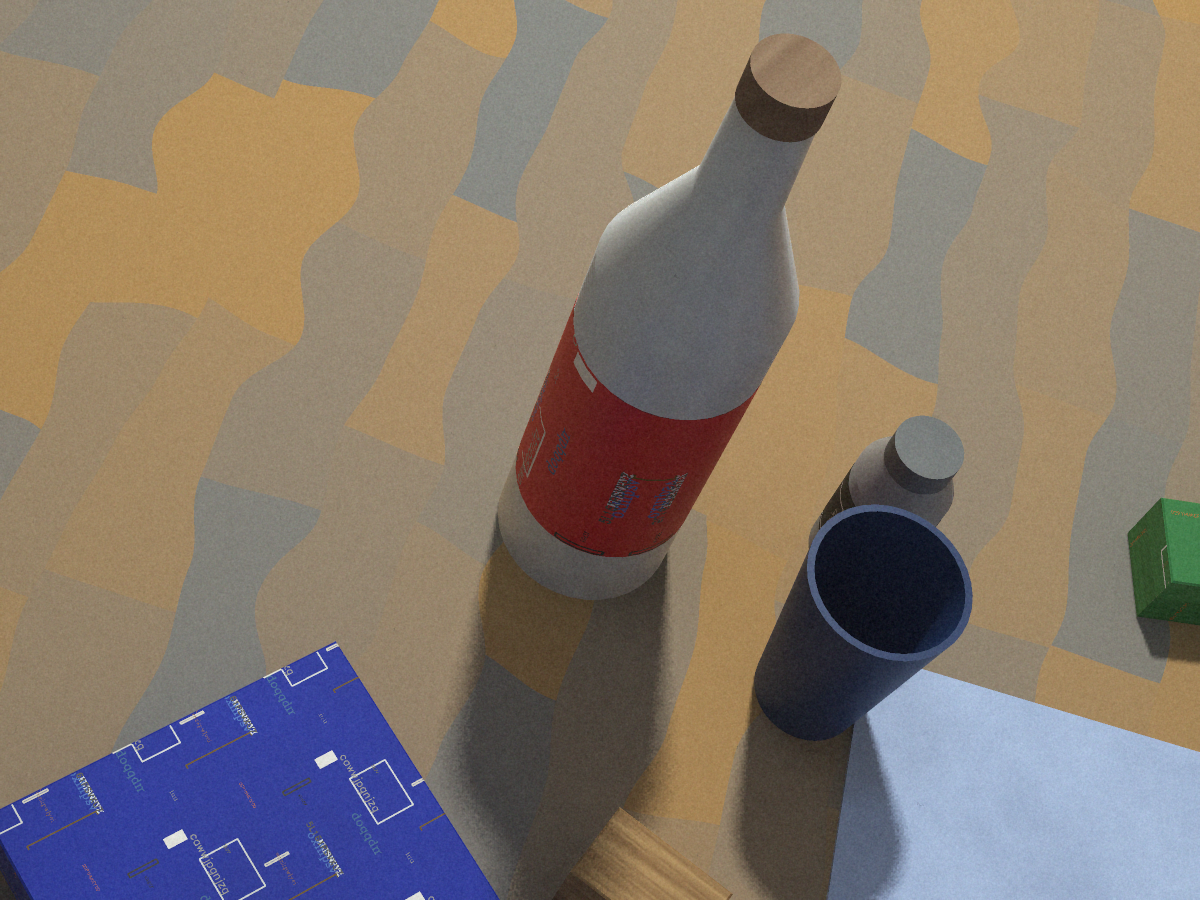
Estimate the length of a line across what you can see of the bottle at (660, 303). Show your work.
Actual size ≈ 7.3 cm
Edges: (588, 268), (773, 360)
Size in pixels = √((773 - 588)² + (360 - 268)²) = 207 px
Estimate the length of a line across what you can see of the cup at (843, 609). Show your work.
Actual size ≈ 6.2 cm
Edges: (804, 561), (902, 683)
Size in pixels = √((902 - 804)² + (683 - 561)²) = 156 px
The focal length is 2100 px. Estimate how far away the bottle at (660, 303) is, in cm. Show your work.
Depth = focal length · actual size / size in pixels = 2100 · 7.3 / 207 = 74.1 cm
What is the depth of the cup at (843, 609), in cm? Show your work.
Depth = focal length · actual size / size in pixels = 2100 · 6.2 / 156 = 83.5 cm
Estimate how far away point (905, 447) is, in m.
0.854
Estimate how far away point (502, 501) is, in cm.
89.3
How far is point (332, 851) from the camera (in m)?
0.777
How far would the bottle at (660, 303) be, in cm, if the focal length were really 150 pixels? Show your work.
Depth = focal length · actual size / size in pixels = 150 · 7.3 / 207 = 5.3 cm
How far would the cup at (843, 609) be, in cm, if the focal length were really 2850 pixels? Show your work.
Depth = focal length · actual size / size in pixels = 2850 · 6.2 / 156 = 113.3 cm
